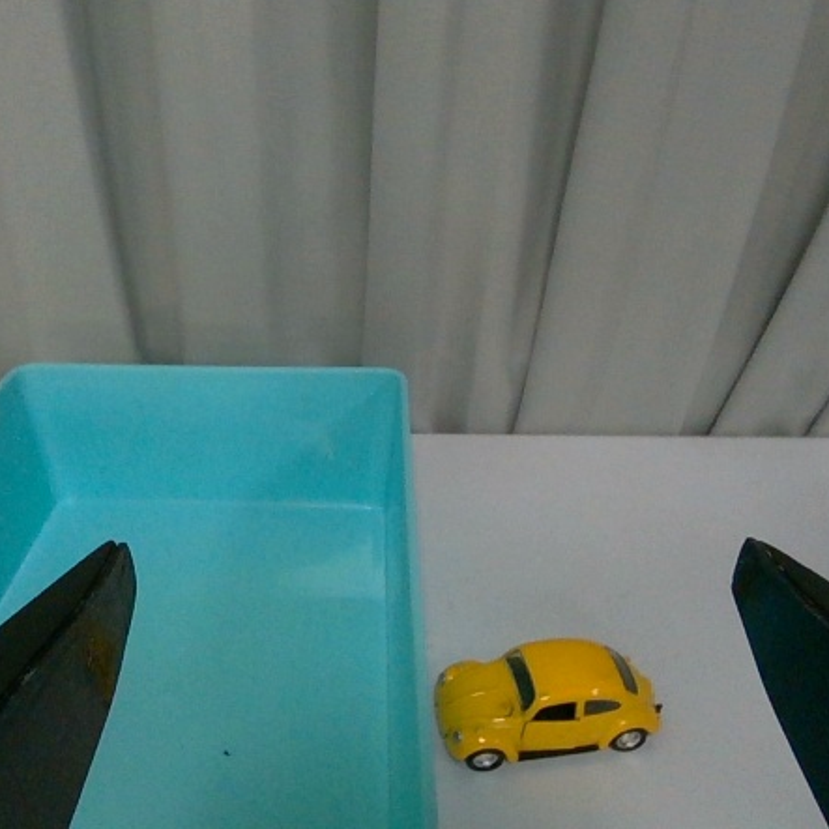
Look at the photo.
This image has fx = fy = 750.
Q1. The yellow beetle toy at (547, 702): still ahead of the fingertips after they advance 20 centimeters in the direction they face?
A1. Nope

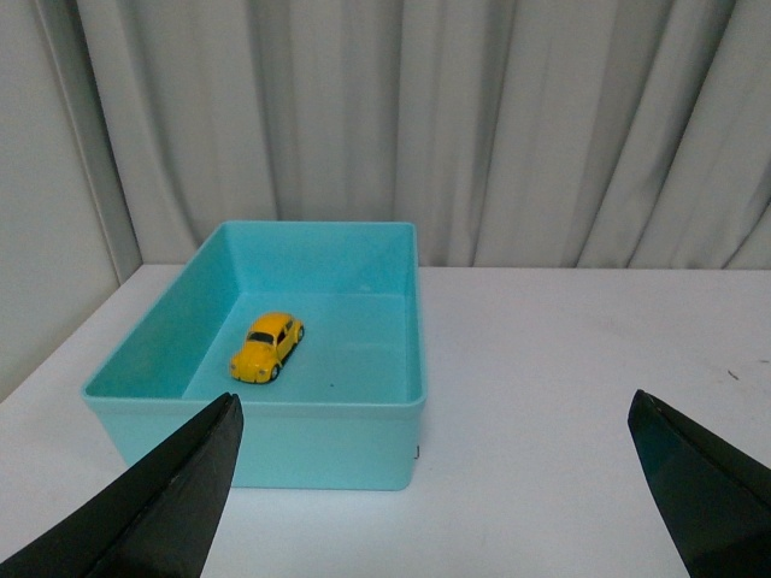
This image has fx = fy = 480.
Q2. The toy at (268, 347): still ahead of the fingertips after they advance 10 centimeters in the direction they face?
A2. Yep

